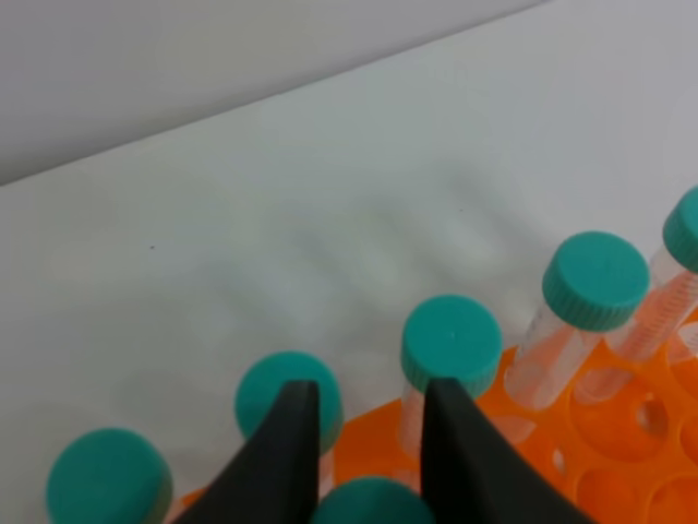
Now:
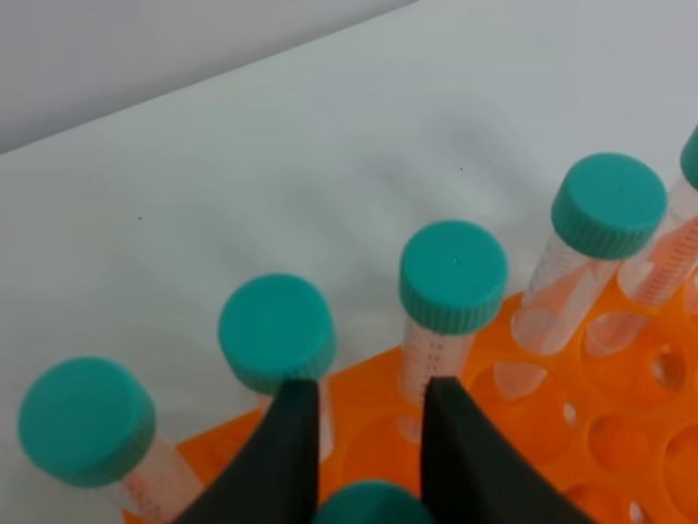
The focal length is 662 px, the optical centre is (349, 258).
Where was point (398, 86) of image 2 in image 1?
[398, 133]
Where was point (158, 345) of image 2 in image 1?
[164, 386]
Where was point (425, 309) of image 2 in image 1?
[426, 380]
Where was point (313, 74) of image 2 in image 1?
[317, 120]
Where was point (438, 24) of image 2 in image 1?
[437, 73]
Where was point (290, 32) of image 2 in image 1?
[295, 78]
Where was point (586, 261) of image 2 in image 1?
[575, 329]
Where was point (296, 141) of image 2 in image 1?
[299, 185]
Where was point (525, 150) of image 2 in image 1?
[519, 198]
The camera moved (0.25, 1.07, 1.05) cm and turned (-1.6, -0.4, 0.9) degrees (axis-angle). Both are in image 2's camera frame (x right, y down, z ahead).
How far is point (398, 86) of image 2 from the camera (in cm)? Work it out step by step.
In image 1: (398, 133)
Lens distortion: small
Corrected for the turn = (398, 133) rotated by (1.6, 0.4, -0.9) degrees = (401, 113)
Parallax in y = 113 - 86 = 27 px
Pixels from centre = 113 - 258 = -145 px
Depth = (focal length · move down - pixels from centre · move ahead) / parallax = (662 · 1.07 - (-145) · 1.05) / 27 = (708.34 - (-152.25)) / 27 = 860.59 / 27 = 31.9 cm
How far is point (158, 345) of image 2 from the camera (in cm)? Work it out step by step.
In image 1: (164, 386)
Lens distortion: small
Corrected for the turn = (164, 386) rotated by (1.6, 0.4, -0.9) degrees = (172, 370)
Parallax in y = 370 - 345 = 25 px
Pixels from centre = 370 - 258 = 112 px
Depth = (focal length · move down - pixels from centre · move ahead) / parallax = (662 · 1.07 - 112 · 1.05) / 25 = (708.34 - 117.6) / 25 = 590.74 / 25 = 23.6 cm
